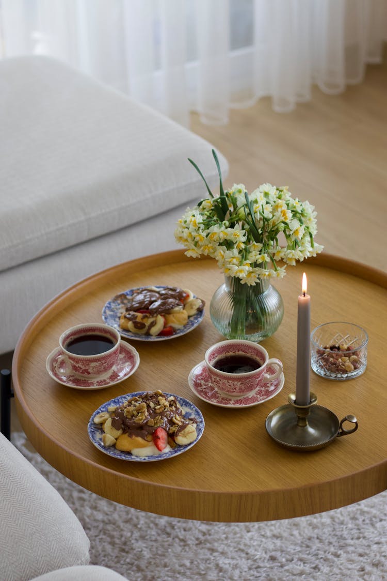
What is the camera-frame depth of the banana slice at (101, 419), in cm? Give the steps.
Edges: (93, 422), (109, 414)
Real size across the line of sight: about 2.6 cm
Apparent size = sqrt((109 - 93)^2 + (422 - 414)^2) = 18 px
Focal length: about 1380 px
Distance = focal length * real size / apparent size = 1380 * 2.6 / 18 = 199.3 cm
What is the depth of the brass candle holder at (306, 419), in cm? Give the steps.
Edges: (265, 422), (358, 422)
Real size across the line of sight: about 13.6 cm
Apparent size = 358 - 265 = 93 px
Distance = focal length * real size / apparent size = 1380 * 13.6 / 93 = 201.8 cm
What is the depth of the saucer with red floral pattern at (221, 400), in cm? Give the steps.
Edges: (188, 376), (282, 389)
Real size across the line of sight: about 14.5 cm
Apparent size = sqrt((282 - 188)^2 + (389 - 376)^2) = 95 px
Distance = focal length * real size / apparent size = 1380 * 14.5 / 95 = 210.6 cm
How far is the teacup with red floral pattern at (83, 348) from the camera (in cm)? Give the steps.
Edges: (58, 353), (119, 353)
Real size across the line of sight: about 9.5 cm
Apparent size = 119 - 58 = 61 px
Distance = focal length * real size / apparent size = 1380 * 9.5 / 61 = 214.9 cm
